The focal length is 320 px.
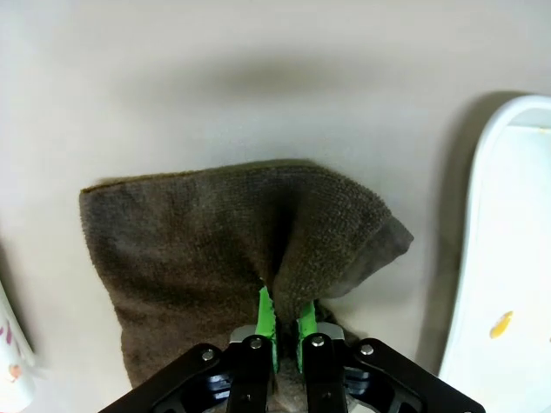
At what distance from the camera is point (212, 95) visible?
5.37 inches

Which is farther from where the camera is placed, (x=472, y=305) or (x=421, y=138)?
(x=472, y=305)

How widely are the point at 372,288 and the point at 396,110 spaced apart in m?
0.093

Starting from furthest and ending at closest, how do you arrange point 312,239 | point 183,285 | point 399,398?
point 183,285, point 312,239, point 399,398

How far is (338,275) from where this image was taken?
0.127 m

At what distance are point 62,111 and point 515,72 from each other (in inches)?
9.89

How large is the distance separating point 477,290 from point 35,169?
270 millimetres

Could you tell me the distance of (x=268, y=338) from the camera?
99 mm

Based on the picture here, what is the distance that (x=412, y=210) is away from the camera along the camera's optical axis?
0.152 meters

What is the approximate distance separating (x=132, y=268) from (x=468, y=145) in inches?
7.20

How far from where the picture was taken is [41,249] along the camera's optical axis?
15.3 cm

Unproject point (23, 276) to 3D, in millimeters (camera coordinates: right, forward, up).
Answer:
(-165, 158, -45)

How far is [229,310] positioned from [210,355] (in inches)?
2.09

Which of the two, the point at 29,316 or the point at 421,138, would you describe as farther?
the point at 29,316

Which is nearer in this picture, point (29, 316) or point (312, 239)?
point (312, 239)

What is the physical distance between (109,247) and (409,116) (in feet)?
0.527

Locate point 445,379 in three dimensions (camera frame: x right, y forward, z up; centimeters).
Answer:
(12.0, 17.8, -12.2)

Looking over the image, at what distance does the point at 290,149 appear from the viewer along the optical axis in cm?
14.3

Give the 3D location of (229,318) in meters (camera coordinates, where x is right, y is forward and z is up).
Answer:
(-0.022, 0.147, -0.054)

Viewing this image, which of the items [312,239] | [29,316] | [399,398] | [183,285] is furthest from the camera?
[29,316]

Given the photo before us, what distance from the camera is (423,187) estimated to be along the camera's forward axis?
0.489 ft

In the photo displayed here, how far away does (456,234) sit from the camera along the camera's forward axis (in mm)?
155

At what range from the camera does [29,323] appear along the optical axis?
167mm
